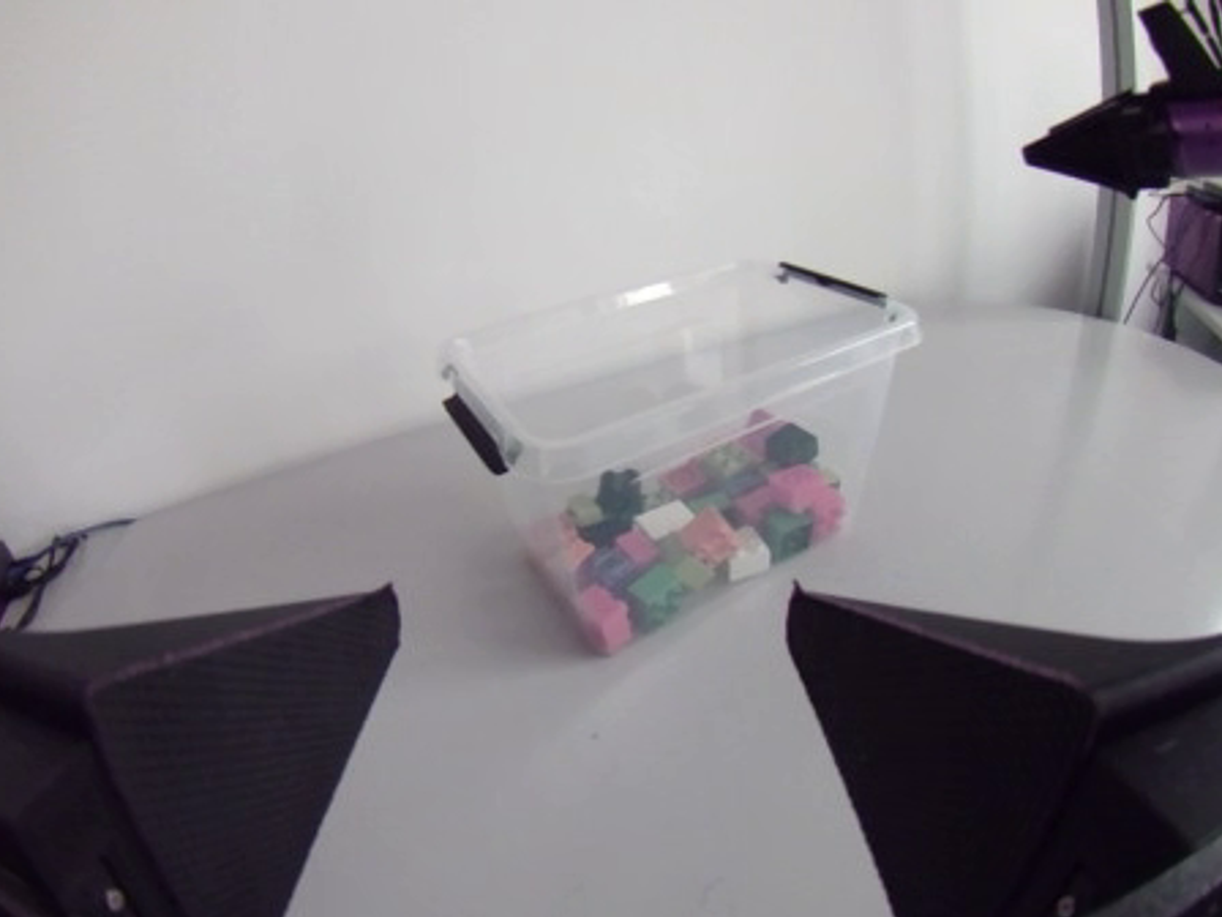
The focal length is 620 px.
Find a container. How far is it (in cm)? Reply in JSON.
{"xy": [691, 424], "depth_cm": 29.4}
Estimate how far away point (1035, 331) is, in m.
0.731
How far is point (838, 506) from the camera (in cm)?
43.4
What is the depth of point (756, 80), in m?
0.649
